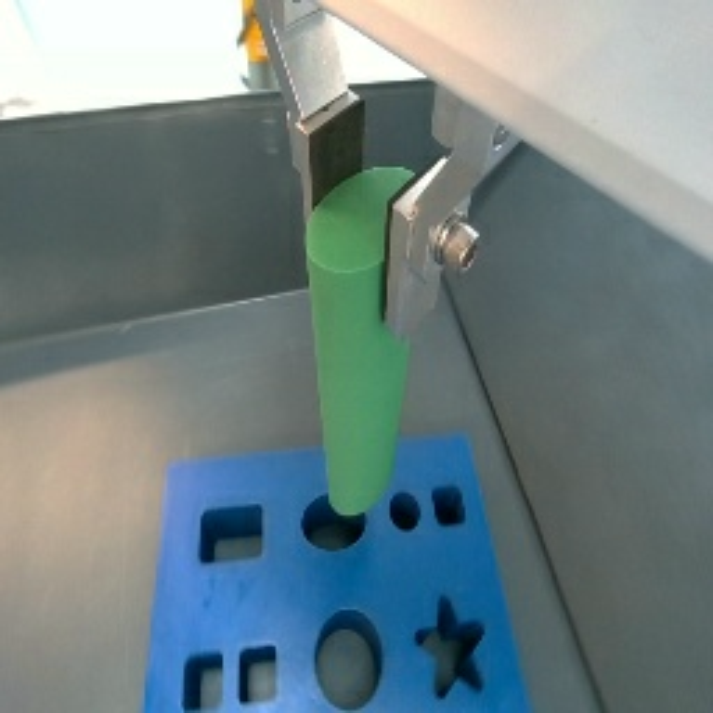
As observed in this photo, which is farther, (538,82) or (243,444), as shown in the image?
(243,444)

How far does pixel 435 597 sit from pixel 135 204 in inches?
13.51

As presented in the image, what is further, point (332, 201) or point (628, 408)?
point (628, 408)

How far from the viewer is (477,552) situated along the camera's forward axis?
0.988 ft

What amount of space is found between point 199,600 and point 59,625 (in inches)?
4.72

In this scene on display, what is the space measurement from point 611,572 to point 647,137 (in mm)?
327

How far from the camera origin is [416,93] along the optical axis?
39.4 cm

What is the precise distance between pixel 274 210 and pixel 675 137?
38.6cm

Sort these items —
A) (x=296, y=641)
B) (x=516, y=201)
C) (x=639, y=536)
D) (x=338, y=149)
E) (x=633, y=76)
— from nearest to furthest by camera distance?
(x=633, y=76) → (x=338, y=149) → (x=296, y=641) → (x=639, y=536) → (x=516, y=201)

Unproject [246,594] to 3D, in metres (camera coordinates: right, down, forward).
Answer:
(-0.066, 0.116, 0.280)

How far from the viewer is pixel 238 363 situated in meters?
0.418

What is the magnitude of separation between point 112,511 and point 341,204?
308mm

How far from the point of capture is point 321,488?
31.7cm

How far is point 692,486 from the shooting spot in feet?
0.956

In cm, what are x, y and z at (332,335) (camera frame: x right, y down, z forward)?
(-0.5, -0.5, 14.8)

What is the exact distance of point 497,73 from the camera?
7.1 cm

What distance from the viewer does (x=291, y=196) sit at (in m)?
0.414

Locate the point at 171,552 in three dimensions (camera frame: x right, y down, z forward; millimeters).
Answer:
(-118, 99, 289)

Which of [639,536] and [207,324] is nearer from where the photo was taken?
[639,536]

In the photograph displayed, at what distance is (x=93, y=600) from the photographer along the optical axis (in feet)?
1.044

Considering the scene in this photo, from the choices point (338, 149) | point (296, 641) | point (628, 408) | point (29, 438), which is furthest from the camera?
point (29, 438)

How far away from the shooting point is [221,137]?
37.5 centimetres

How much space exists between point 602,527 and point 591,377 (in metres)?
0.088
